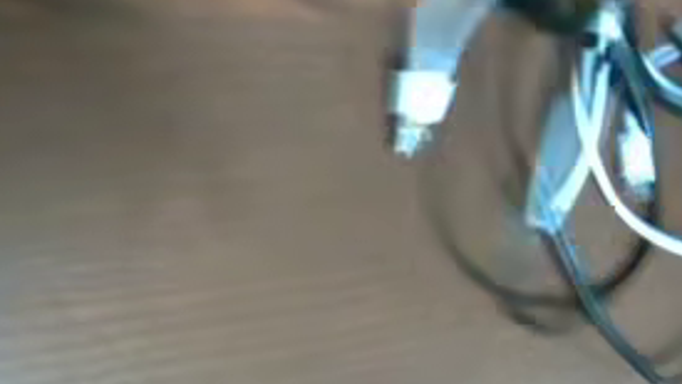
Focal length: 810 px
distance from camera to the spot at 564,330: 12.6 inches.
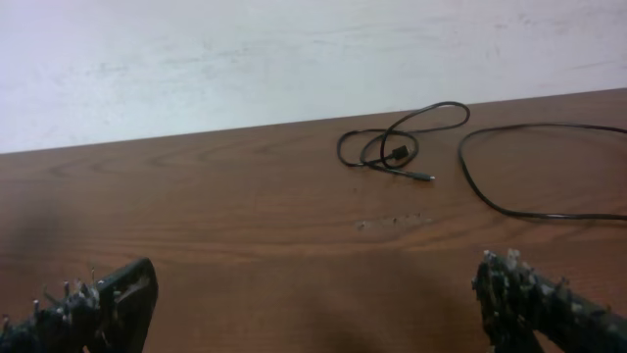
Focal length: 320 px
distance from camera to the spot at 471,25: 20.4 inches.
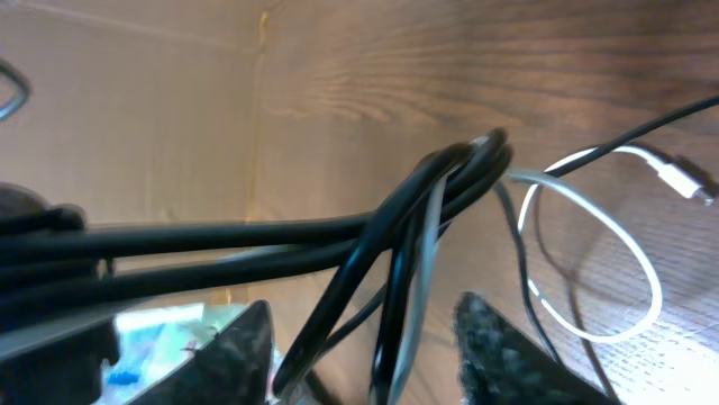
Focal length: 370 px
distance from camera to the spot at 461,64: 11.7 inches.
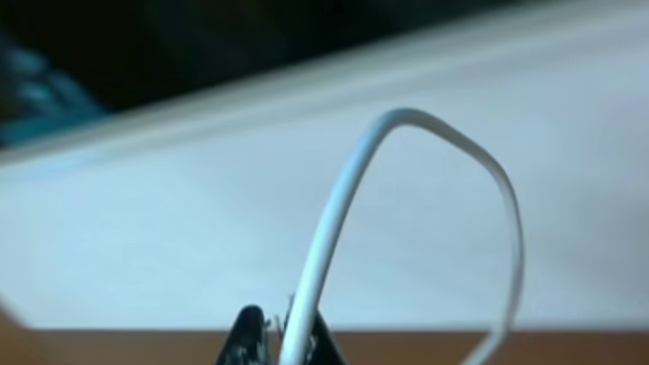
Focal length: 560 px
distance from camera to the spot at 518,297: 25.7 inches.
